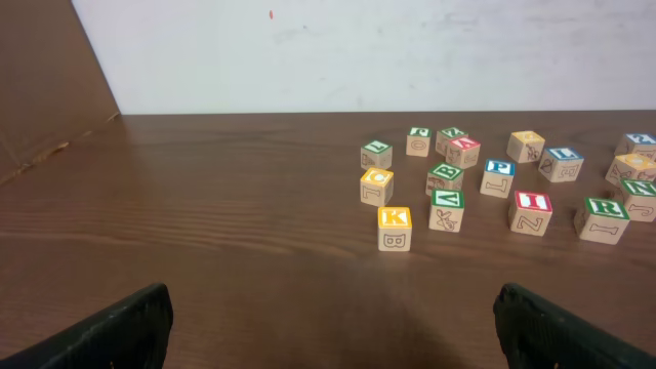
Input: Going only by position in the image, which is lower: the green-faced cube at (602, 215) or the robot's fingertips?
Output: the robot's fingertips
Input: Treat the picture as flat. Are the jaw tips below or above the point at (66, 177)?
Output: below
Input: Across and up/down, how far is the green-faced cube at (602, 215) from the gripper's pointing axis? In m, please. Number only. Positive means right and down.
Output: (0.243, 0.082)
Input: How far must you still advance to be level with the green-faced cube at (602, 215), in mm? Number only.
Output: 182
